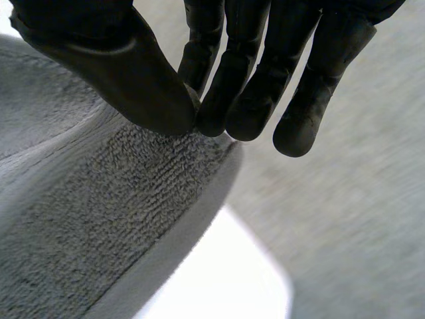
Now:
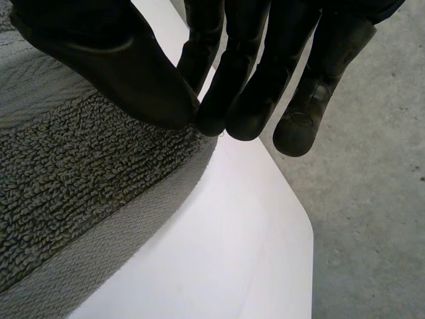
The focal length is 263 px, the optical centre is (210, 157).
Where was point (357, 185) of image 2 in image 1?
[319, 248]
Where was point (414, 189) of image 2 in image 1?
[361, 247]
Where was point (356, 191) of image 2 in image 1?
[320, 252]
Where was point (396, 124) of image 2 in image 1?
[333, 200]
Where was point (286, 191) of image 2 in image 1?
[265, 258]
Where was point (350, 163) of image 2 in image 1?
[310, 231]
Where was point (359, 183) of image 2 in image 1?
[320, 246]
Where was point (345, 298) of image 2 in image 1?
out of view
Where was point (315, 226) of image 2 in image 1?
[297, 284]
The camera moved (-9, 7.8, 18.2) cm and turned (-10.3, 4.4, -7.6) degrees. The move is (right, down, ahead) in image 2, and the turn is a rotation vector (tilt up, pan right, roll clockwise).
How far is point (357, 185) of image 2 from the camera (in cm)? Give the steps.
In image 1: (319, 248)
Lens distortion: small
With the camera's turn undone = (319, 248) rotated by (10.3, -4.4, 7.6) degrees = (283, 207)
Disparity in x = 283 − 357 = -74 px
Pixels from centre = 283 − 210 = 73 px
Depth = (focal length × move right − pixels from centre × move ahead) / disparity = (263 × (-9) − 73 × 18.2) / (-74) = (-2367 − 1328.6) / (-74) = -3695.6 / (-74) = 49.9 cm
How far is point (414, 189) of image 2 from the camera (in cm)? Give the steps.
In image 1: (361, 247)
Lens distortion: small
With the camera's turn undone = (361, 247) rotated by (10.3, -4.4, 7.6) degrees = (320, 211)
Disparity in x = 320 − 414 = -94 px
Pixels from centre = 320 − 210 = 110 px
Depth = (focal length × move right − pixels from centre × move ahead) / disparity = (263 × (-9) − 110 × 18.2) / (-94) = (-2367 − 2002) / (-94) = -4369 / (-94) = 46.5 cm
